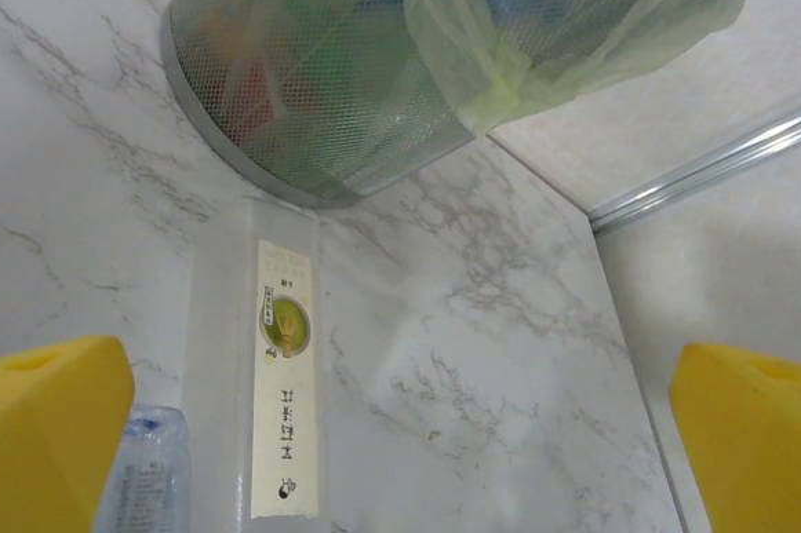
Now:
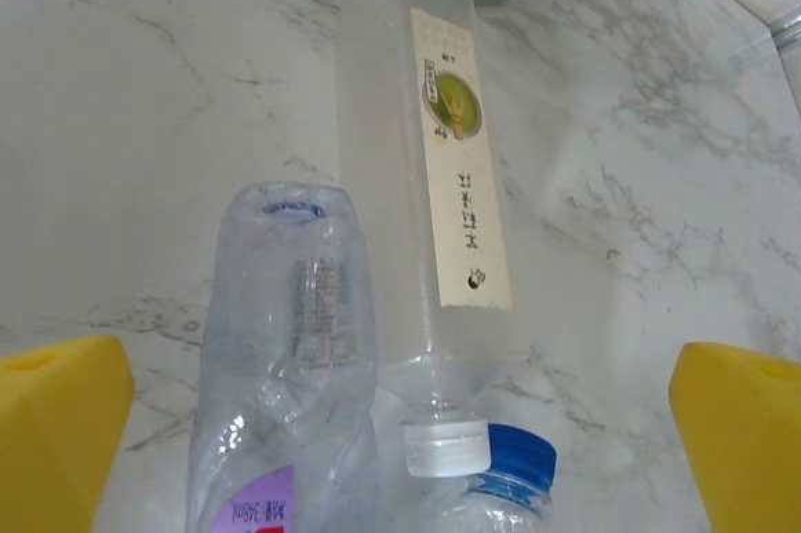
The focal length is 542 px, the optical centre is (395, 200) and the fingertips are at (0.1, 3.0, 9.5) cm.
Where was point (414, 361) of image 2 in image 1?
out of view
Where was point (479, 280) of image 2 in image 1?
[289, 489]
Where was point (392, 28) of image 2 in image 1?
[241, 257]
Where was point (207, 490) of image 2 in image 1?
out of view
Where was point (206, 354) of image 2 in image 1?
out of view
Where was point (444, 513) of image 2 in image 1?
out of view
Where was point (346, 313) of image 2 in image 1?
[166, 520]
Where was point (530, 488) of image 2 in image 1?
out of view
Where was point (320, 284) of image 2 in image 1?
[146, 488]
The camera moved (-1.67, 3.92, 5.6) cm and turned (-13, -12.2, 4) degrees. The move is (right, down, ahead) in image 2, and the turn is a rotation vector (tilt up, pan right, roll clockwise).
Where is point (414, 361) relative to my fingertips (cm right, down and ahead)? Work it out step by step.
In image 1: out of view, so can't triangulate
Estimated depth ≈ 17.9 cm
Right of the camera = (x - centre x) · depth / focal length = (414 - 395) · 17.9 / 542 = 0.6 cm
Down from the camera = (y - centre y) · depth / focal length = (361 - 200) · 17.9 / 542 = 5.3 cm
Offset = (right, down, depth) - fingertips = (0.6, 5.3, 17.9) - (0.1, 3.0, 9.5) = (0.5, 2.3, 8.4) cm
Is that point where the fingertips would close? no
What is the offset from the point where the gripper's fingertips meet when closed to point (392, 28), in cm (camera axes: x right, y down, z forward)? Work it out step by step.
In image 1: (241, 257)
Lens distortion: small
Without the rotation = (241, 257) rotated by (13, 12.2, -4) degrees = (361, 140)
Disparity in y = 140 - 28 = 112 px
Pixels from centre = 140 - 200 = -60 px
Depth = (focal length · move down - pixels from centre · move ahead) / disparity = (542 · 3.92 - (-60) · 5.6) / 112 = (2124.64 - (-336)) / 112 = 2460.64 / 112 = 22.0 cm
Right of the camera = (x - centre x) · depth / focal length = (392 - 395) · 22.0 / 542 = -0.1 cm
Down from the camera = (y - centre y) · depth / focal length = (28 - 200) · 22.0 / 542 = -7.0 cm
Offset = (right, down, depth) - fingertips = (-0.1, -7.0, 22.0) - (0.1, 3.0, 9.5) = (-0.2, -10.0, 12.5) cm
Is that point where the fingertips would close? no
